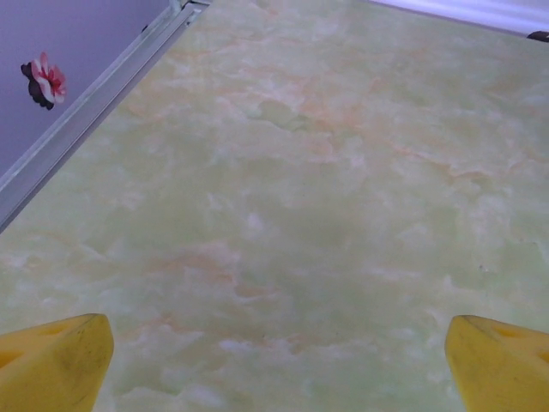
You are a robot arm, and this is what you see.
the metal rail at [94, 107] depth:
29.0 centimetres
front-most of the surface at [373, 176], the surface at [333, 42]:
The surface at [373, 176]
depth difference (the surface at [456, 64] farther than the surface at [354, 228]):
10.8 centimetres
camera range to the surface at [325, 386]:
15.6 centimetres
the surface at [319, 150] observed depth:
24.0 centimetres
